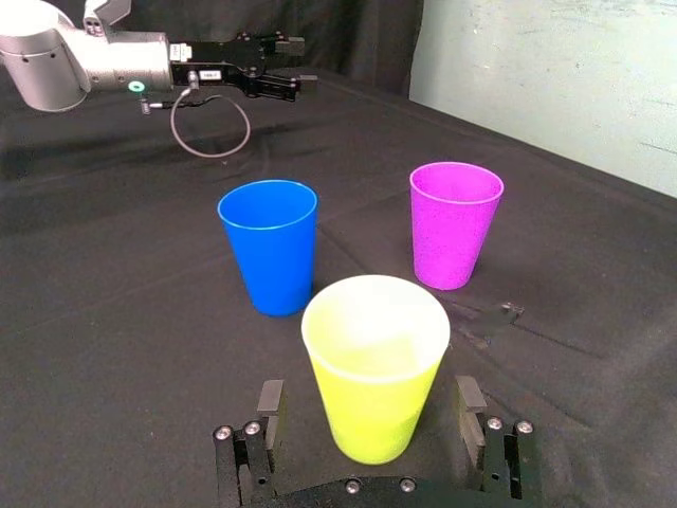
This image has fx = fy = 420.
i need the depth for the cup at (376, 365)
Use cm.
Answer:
It's about 21.6 cm away.
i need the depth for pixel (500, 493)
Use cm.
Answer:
It's about 13.3 cm away.
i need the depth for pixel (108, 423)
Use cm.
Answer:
It's about 23.2 cm away.
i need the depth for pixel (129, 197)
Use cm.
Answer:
It's about 44.8 cm away.
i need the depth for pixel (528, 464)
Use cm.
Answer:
It's about 13.9 cm away.
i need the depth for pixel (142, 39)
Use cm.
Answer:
It's about 40.1 cm away.
